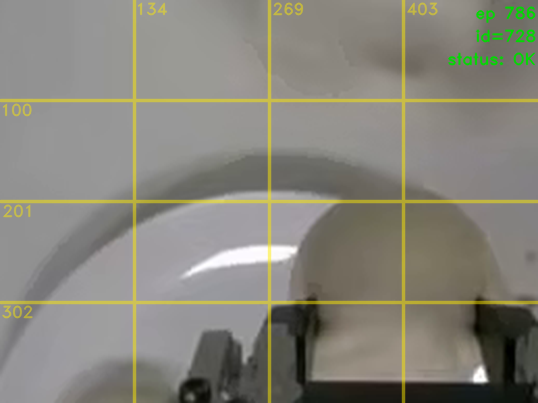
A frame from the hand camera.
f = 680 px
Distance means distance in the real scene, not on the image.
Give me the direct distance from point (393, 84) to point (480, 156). 0.075 m
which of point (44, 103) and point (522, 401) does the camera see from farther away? point (44, 103)
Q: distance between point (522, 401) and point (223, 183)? 0.292 m
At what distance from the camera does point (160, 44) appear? 0.428 m
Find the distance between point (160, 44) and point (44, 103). 0.077 m
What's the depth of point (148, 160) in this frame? 0.426 m
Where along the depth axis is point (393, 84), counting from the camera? 0.432 m
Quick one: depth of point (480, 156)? 0.433 m
